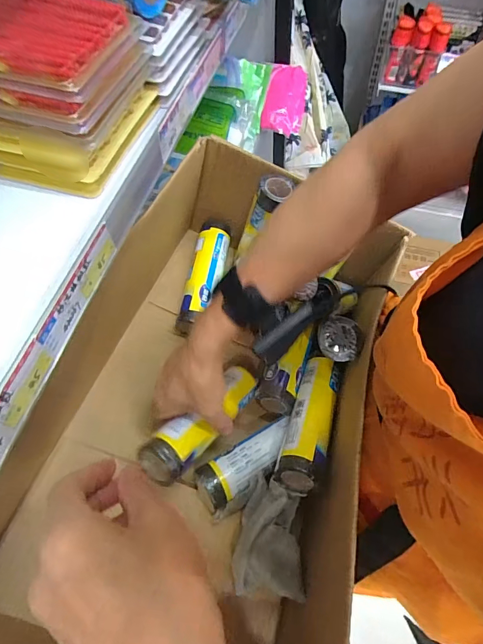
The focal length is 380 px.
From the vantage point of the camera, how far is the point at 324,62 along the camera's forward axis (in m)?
1.021

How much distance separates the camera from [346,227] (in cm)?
27.8

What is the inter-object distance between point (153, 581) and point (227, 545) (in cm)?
29.2

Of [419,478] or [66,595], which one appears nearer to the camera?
[66,595]

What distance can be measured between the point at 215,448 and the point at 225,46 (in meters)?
0.520

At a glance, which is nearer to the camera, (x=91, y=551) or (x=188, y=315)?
(x=91, y=551)

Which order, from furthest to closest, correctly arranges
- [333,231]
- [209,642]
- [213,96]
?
[213,96] → [333,231] → [209,642]

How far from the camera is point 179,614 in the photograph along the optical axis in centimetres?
16.4

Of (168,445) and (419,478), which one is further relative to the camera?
(168,445)

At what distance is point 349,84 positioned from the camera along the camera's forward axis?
1236 mm

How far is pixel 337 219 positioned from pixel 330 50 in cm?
101.1

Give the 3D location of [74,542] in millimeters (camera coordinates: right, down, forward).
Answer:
(-73, 97, 178)

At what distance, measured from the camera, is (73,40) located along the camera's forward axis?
26.9 cm

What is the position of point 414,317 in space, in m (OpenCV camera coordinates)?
(0.085, -0.003, 0.179)

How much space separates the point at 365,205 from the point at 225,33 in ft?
1.179

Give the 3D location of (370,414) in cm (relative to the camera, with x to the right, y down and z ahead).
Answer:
(12.8, 8.9, 37.0)

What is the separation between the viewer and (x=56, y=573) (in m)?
0.176

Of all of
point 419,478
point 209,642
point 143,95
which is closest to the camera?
point 209,642

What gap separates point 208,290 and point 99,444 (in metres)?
0.227

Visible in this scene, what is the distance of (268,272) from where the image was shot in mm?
299

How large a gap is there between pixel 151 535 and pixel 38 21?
0.351m

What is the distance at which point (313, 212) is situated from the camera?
0.901 feet

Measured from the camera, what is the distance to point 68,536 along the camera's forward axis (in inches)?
7.10
